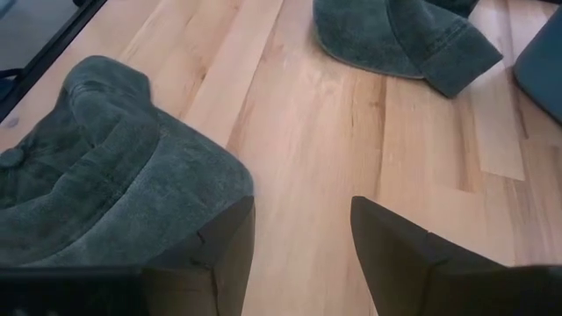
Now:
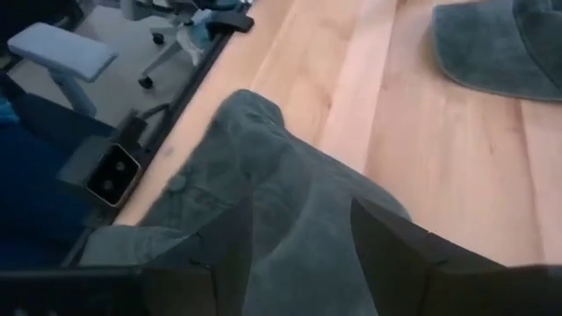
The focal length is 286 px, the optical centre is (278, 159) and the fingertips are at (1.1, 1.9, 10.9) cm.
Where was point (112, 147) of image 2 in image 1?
out of view
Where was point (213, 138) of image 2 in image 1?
[63, 107]
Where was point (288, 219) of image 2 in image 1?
[109, 194]
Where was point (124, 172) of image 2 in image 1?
out of view
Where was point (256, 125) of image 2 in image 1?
[93, 94]
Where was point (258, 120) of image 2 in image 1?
[97, 89]
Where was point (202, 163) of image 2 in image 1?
[49, 135]
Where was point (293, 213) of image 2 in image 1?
[121, 187]
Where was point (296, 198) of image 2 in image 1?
[123, 171]
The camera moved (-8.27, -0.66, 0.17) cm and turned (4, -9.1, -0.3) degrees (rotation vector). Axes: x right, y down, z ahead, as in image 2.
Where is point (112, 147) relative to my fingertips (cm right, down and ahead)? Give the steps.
In image 1: out of view, so can't triangulate
Estimated depth ≈ 22.7 cm
Right of the camera = (x − centre x) × depth ÷ focal length = (112 − 278) × 22.7 ÷ 286 = -13.2 cm
Down from the camera = (y − centre y) × depth ÷ focal length = (147 − 159) × 22.7 ÷ 286 = -1.0 cm
From the fingertips = (right, down, depth) − fingertips = (-13.2, -1.0, 22.7) − (1.1, 1.9, 10.9) = (-14.3, -2.9, 11.8) cm
Is that point where the fingertips would close? no
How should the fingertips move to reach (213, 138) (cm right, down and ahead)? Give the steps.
In image 1: (63, 107)
Lens distortion: small
With the camera's turn undone = (63, 107) rotated by (-4, 9.1, 0.3) degrees = (129, 131)
Shift in x = 129 − 213 = -84 px
Pixels from centre = 129 − 278 = -149 px
Depth = (focal length × move right − pixels from centre × move ahead) ÷ shift = (286 × (-8.27) − (-149) × 0.17) ÷ (-84) = (-2365.22 − (-25.33)) ÷ (-84) = -2339.89 ÷ (-84) = 27.9 cm
Right of the camera = (x − centre x) × depth ÷ focal length = (213 − 278) × 27.9 ÷ 286 = -6.3 cm
Down from the camera = (y − centre y) × depth ÷ focal length = (138 − 159) × 27.9 ÷ 286 = -2.0 cm
From the fingertips = (right, down, depth) − fingertips = (-6.3, -2.0, 27.9) − (1.1, 1.9, 10.9) = (-7.4, -3.9, 17.0) cm
Is that point where the fingertips would close? no
